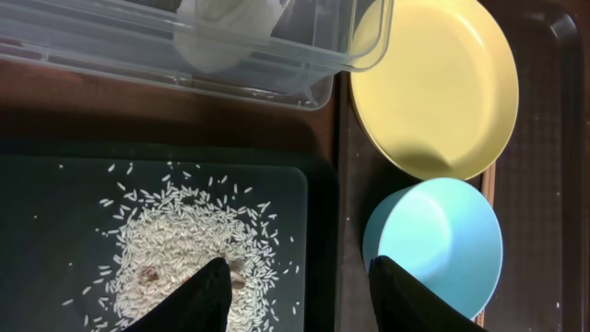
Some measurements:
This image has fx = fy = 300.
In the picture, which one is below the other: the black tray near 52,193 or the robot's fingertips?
the robot's fingertips

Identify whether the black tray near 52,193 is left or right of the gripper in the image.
left

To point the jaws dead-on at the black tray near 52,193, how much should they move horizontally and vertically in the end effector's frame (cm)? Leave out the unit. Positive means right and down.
(-16.2, 3.0)

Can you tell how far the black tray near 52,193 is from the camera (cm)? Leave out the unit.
19.6

